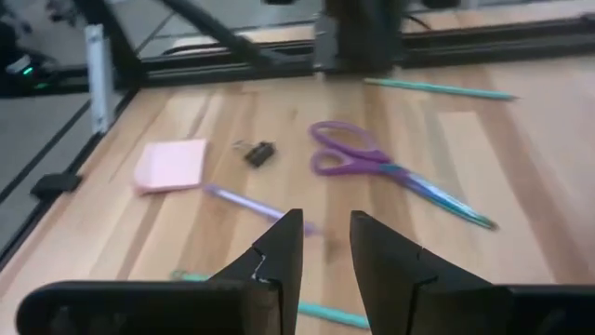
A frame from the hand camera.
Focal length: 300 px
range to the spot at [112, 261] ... 29 centimetres.
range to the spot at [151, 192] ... 34 centimetres.
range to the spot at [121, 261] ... 28 centimetres.
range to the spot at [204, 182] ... 34 centimetres.
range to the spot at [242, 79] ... 47 centimetres.
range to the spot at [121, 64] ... 47 centimetres.
